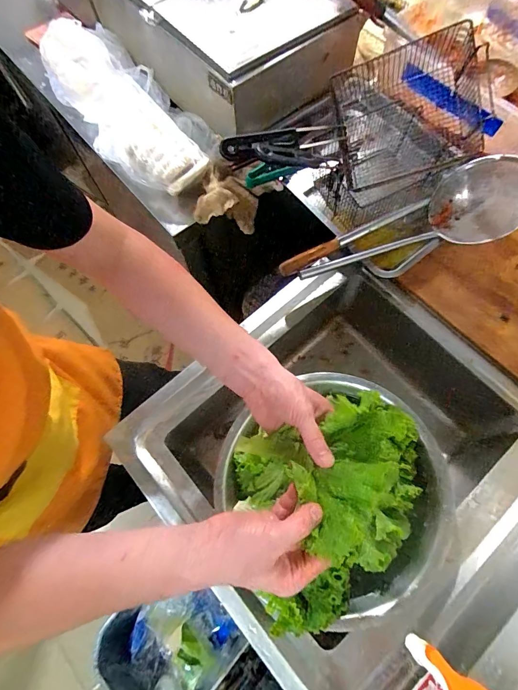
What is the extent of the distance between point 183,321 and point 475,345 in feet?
1.727

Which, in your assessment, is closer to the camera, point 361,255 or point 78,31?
point 361,255

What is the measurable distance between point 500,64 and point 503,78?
1.11 inches

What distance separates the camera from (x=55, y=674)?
103.9 centimetres

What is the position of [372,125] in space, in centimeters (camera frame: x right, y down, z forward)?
(24.0, -46.6, 75.2)

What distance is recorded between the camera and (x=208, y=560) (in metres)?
0.326

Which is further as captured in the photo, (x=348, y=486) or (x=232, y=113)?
(x=232, y=113)

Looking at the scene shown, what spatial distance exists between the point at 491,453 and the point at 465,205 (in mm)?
497

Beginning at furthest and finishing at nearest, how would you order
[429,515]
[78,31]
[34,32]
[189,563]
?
[34,32] > [78,31] > [429,515] > [189,563]

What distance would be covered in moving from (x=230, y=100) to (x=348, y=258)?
1.157 feet

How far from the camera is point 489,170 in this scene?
646 mm

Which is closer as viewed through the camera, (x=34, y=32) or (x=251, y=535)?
(x=251, y=535)

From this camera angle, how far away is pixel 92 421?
0.630 m

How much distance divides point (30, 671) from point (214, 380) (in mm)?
1155

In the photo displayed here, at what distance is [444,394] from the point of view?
2.553 feet

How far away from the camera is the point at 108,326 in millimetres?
1351

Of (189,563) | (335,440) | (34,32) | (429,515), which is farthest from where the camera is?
(34,32)

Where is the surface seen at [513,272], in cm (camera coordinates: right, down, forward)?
(47.8, -13.5, 66.3)

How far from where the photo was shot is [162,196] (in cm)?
74.6

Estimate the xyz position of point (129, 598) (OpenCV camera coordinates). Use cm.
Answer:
(-11.9, 23.2, 32.2)

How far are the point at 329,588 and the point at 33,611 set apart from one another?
369 mm

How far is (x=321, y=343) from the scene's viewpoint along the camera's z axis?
0.892 m

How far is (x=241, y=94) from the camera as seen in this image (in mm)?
786
